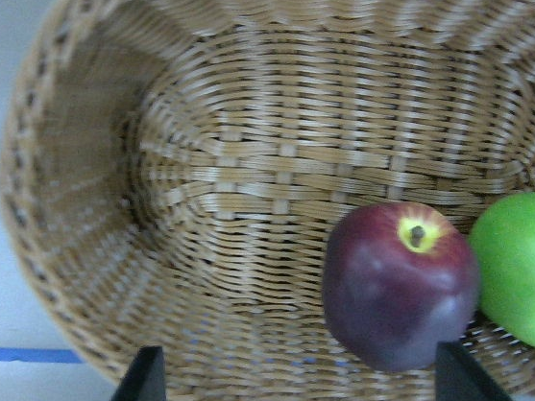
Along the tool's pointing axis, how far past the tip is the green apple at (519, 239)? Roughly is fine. About 0.07 meters.
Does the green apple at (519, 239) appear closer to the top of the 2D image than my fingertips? Yes.
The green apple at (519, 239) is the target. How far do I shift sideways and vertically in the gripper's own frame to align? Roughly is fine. It's 0.12 meters to the right and 0.03 meters up in the gripper's frame.
